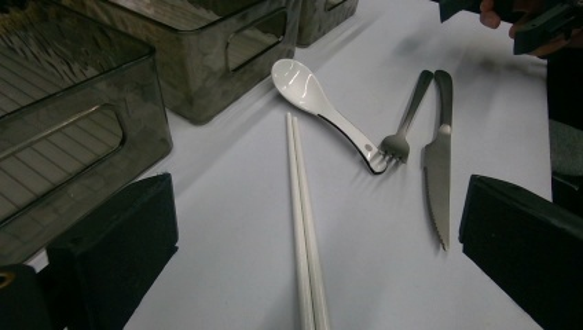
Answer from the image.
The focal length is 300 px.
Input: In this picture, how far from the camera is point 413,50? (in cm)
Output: 36.9 centimetres
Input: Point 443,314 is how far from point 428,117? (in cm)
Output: 18.0 centimetres
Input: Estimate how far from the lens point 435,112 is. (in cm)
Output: 29.1 centimetres
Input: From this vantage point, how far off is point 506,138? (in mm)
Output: 276 millimetres
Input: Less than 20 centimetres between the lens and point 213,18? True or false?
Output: false
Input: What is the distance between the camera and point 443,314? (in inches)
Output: 6.5 inches
